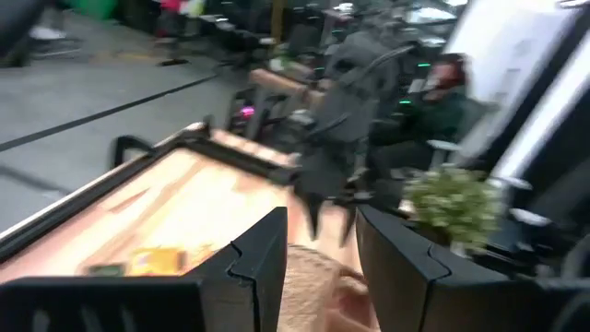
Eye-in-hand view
1. what depth is the spot at <334, 290> at
Report lengths in metres. Leave out the unit.
0.46
2. what depth is the spot at <58, 90> at
Report lengths in metres. Leave out the unit.
2.60
3. what depth is the spot at <210, 20> at
Report lengths in metres. Leave out the unit.
3.97
4. what depth is the spot at <170, 273> at
Report lengths in metres. Leave out the unit.
0.43
5. what depth is the spot at <460, 211> at
Report lengths in metres. Leave out the unit.
0.61
